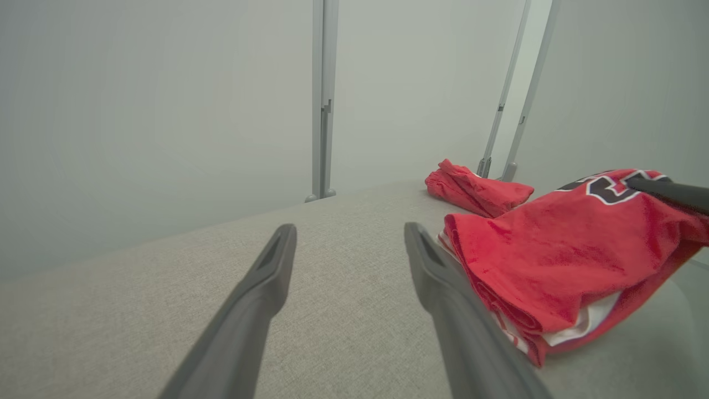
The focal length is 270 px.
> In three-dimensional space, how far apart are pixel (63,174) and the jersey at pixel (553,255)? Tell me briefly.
About 70.7cm.
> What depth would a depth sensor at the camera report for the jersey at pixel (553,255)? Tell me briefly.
The camera is 24.4cm from the jersey at pixel (553,255).
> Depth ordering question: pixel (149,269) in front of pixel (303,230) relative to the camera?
Yep
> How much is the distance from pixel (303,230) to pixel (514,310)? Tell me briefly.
About 24.6cm apart.
